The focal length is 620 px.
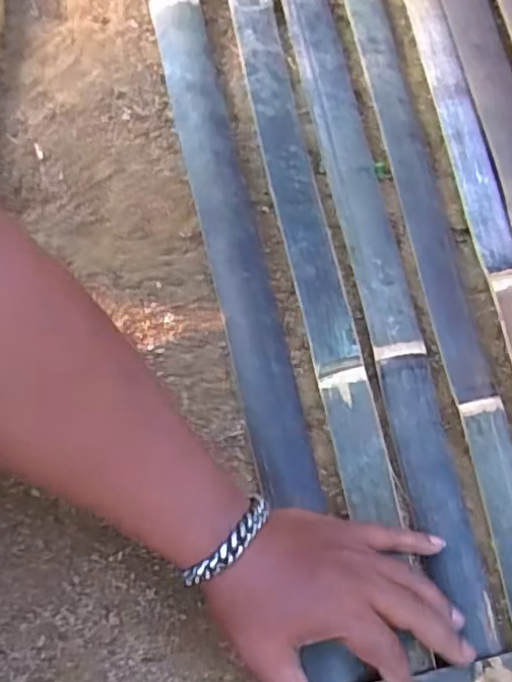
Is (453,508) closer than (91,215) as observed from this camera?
Yes

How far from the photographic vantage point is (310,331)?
18.39 inches

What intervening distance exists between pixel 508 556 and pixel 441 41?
441 mm

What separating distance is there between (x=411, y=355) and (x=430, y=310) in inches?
1.70

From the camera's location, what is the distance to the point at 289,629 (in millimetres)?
333

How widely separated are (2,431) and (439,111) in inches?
17.20

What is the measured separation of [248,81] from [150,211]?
0.138m

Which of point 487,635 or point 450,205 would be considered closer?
point 487,635

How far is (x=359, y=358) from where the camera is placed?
457 mm

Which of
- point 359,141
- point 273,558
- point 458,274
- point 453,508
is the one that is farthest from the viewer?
point 359,141

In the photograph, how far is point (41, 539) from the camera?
0.443 m

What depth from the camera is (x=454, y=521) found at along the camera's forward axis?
404 mm

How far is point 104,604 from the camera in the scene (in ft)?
1.376

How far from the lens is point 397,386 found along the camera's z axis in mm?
452

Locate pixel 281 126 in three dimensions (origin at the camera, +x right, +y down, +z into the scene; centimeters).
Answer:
(2.7, -17.0, 55.5)

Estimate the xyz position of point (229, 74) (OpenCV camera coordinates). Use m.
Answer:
(-0.016, -0.222, 0.599)

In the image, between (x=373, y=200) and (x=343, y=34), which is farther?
(x=343, y=34)

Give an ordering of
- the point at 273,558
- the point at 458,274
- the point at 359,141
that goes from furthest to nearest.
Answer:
1. the point at 359,141
2. the point at 458,274
3. the point at 273,558

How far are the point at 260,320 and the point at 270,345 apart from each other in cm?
2.1

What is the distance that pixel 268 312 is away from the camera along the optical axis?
48.7 cm

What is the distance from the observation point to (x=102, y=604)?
0.419 m

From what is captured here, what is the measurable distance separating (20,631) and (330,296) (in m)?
0.318

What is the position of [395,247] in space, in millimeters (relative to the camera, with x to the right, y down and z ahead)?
(114, -71, 506)
